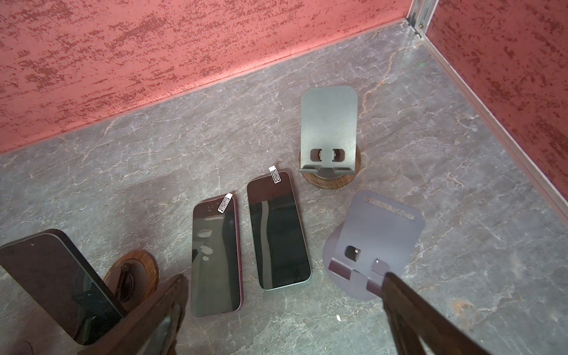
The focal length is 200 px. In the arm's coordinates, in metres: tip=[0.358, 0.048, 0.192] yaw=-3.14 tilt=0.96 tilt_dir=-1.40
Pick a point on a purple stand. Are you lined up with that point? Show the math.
Purple stand: pixel (377, 243)
Where the gripper would land if it went straight down: (313, 283)
Gap right in the image ≈ 0.068 m
Gap up in the image ≈ 0.031 m
Image right, in the arm's axes = (cos(yaw), sin(yaw)) = (cos(-3.14), sin(-3.14)) = (-1.000, -0.002)
Image up, in the arm's axes = (-sin(yaw), cos(yaw)) = (0.002, -1.000)
Move = gap right · image right + gap up · image up = 0.068 · (-1.000, -0.002) + 0.031 · (0.002, -1.000) = (-0.068, -0.031) m
New position = tip + move = (0.358, 0.048) + (-0.068, -0.031) = (0.290, 0.017) m
Distance to move = √((-0.068)² + (-0.031)²) = 0.075 m
Lined up (within 0.02 m)? 0.075 ≥ 0.02, so no
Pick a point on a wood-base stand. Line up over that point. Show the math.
Wood-base stand: pixel (132, 269)
Where the gripper would land if it went straight down: (313, 283)
Gap right in the image ≈ -0.266 m
Gap up in the image ≈ 0.019 m
Image right, in the arm's axes = (cos(yaw), sin(yaw)) = (cos(-3.14), sin(-3.14)) = (-1.000, -0.002)
Image up, in the arm's axes = (-sin(yaw), cos(yaw)) = (0.002, -1.000)
Move = gap right · image right + gap up · image up = -0.266 · (-1.000, -0.002) + 0.019 · (0.002, -1.000) = (0.266, -0.018) m
New position = tip + move = (0.358, 0.048) + (0.266, -0.018) = (0.624, 0.030) m
Distance to move = √(0.266² + (-0.018)²) = 0.267 m
Lined up before the move (within 0.02 m)? 0.267 ≥ 0.02, so no
